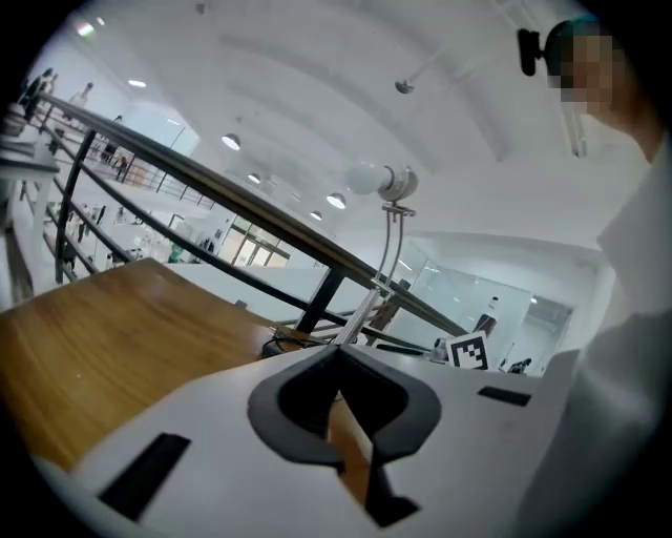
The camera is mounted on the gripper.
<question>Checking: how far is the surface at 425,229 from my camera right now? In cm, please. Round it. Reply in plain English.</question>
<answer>The estimated depth of the surface at 425,229 from the camera is 249 centimetres.</answer>
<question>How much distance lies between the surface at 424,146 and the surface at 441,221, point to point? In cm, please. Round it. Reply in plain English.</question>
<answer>From the surface at 424,146 to the surface at 441,221 it is 151 centimetres.</answer>
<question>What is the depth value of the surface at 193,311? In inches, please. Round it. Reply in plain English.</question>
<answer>In camera coordinates, the surface at 193,311 has a depth of 10 inches.</answer>
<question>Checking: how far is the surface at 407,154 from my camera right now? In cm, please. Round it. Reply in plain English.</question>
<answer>The z-distance from the camera to the surface at 407,154 is 268 centimetres.</answer>
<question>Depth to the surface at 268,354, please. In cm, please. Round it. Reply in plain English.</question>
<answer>The range from the camera to the surface at 268,354 is 28 centimetres.</answer>
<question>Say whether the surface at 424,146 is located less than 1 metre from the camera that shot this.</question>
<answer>No</answer>
